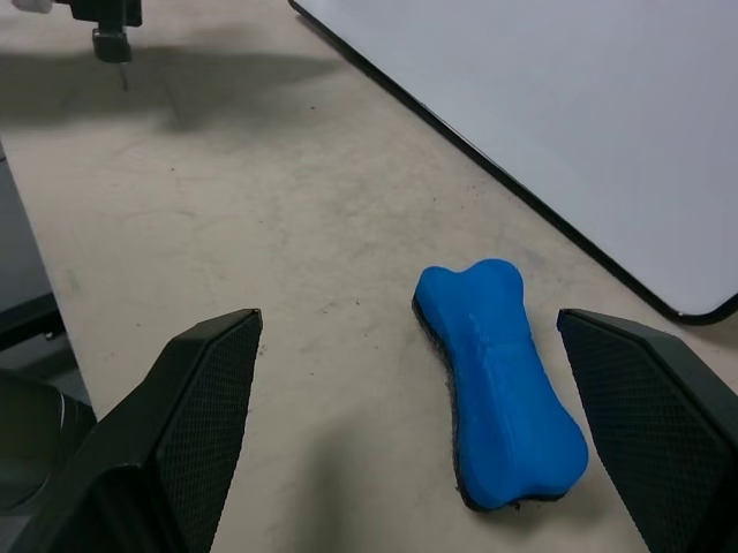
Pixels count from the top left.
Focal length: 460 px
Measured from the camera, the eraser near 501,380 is 13cm away.
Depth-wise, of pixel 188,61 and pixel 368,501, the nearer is pixel 368,501.
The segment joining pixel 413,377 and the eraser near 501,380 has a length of 3cm.
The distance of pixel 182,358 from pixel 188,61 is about 25cm.
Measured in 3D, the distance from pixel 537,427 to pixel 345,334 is 7cm.
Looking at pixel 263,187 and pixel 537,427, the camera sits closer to pixel 537,427.
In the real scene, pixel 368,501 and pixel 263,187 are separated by 14cm, point to point.
